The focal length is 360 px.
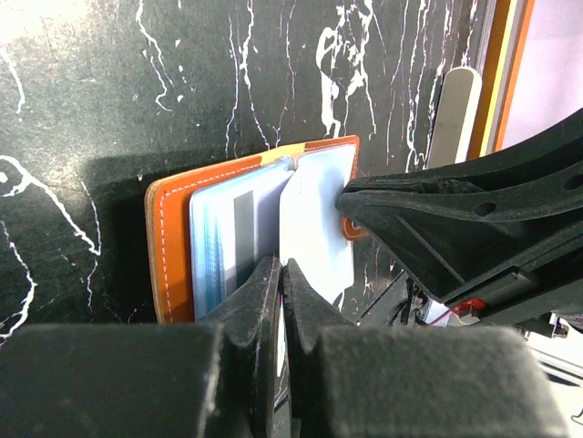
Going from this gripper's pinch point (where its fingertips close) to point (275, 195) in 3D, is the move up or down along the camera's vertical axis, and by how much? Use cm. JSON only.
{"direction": "up", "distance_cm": 2.9}

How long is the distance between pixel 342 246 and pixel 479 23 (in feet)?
1.121

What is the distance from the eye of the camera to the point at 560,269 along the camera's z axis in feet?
0.499

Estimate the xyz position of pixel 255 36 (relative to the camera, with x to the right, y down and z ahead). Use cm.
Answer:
(-1.1, -7.1, 13.8)

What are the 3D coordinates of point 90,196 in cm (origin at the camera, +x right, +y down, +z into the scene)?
(-5.6, -0.7, 10.2)

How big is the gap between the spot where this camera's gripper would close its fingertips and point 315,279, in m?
0.057

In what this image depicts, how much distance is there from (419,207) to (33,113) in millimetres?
156

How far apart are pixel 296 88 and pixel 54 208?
0.113 m

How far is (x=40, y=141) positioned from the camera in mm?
89

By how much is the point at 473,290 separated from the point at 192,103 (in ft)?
0.513

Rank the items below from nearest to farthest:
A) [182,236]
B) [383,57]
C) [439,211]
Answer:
[182,236] < [439,211] < [383,57]

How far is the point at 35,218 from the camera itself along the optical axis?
0.303 ft

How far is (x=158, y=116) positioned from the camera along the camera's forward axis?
0.371 ft

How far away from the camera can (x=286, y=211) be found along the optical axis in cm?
15.3

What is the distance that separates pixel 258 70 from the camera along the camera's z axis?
0.470ft

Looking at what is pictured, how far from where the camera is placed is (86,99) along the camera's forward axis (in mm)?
95

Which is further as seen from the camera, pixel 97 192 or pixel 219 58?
pixel 219 58

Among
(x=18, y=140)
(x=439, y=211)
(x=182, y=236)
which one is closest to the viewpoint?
(x=18, y=140)

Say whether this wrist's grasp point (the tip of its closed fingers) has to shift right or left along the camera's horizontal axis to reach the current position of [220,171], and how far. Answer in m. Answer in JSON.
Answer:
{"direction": "left", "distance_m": 0.021}

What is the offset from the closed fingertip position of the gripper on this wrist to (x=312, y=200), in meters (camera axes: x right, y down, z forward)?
(0.016, -0.030, 0.032)

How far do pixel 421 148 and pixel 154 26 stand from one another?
0.922 feet

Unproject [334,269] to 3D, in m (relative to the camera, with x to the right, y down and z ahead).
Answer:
(0.031, 0.030, 0.221)

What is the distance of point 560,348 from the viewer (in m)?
0.621

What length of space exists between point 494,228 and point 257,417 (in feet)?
0.459

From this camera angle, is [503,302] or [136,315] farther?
[503,302]

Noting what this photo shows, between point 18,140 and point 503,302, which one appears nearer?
point 18,140

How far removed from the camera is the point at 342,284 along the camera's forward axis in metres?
0.234
